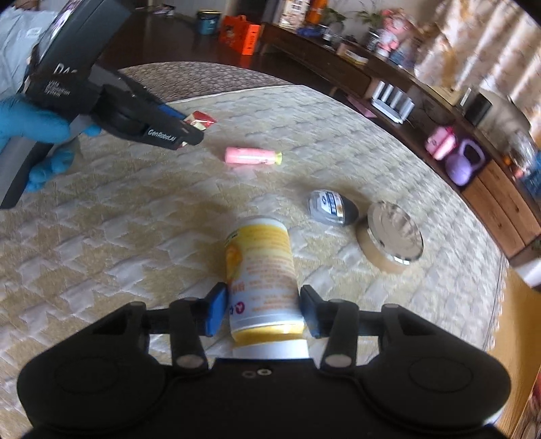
**Question:** Quick one: depth of pixel (180, 187)? Tell me briefly.
**Answer:** I'd estimate 22.0 cm.

**Question:** Quick one: depth of pixel (420, 118)? Tell me briefly.
**Answer:** I'd estimate 134.5 cm.

**Question:** Quick one: depth of pixel (217, 275)? Tell me briefly.
**Answer:** I'd estimate 18.2 cm.

**Question:** Quick one: depth of pixel (131, 361)? Tell me briefly.
**Answer:** I'd estimate 5.1 cm.

**Question:** Quick one: depth of pixel (276, 161)? Tell me briefly.
**Answer:** I'd estimate 25.8 cm.

**Question:** Quick one: depth of pixel (270, 330)? Tell me briefly.
**Answer:** I'd estimate 11.4 cm.

**Question:** What distance separates pixel (164, 250) from the camera? Tell me briefly.
**Answer:** 18.2 cm, roughly.

